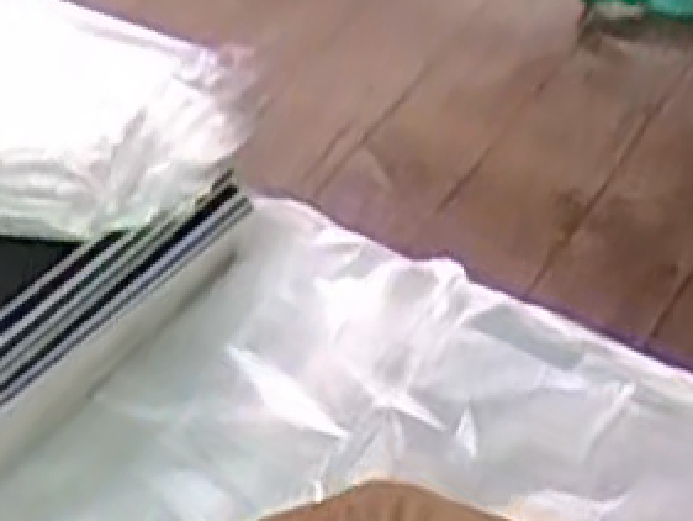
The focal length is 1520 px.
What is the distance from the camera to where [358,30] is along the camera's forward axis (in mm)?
1471

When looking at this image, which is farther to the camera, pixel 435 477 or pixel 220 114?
pixel 220 114

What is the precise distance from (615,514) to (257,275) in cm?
20.6

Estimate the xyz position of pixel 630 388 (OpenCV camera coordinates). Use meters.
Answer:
(0.131, 0.060, 0.716)

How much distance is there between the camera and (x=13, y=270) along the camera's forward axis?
687 millimetres

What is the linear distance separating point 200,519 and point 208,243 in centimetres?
15.1

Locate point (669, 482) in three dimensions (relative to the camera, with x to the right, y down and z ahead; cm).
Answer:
(14.0, 9.7, 67.1)

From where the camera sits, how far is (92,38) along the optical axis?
2.707ft

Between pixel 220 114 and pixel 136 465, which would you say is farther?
pixel 220 114

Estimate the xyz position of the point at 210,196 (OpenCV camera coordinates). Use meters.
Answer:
(-0.065, -0.030, 0.726)

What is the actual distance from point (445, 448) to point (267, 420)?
0.080m

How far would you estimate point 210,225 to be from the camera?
2.433 feet

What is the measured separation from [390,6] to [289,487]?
823mm

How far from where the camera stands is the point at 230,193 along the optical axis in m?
0.748

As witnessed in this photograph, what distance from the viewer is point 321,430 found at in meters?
0.670

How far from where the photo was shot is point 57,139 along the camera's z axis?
29.02 inches

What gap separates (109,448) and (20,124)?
0.169m

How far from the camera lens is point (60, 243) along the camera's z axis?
2.241 feet

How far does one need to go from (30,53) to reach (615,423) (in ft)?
1.161

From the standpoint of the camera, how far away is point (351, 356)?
70.5 centimetres
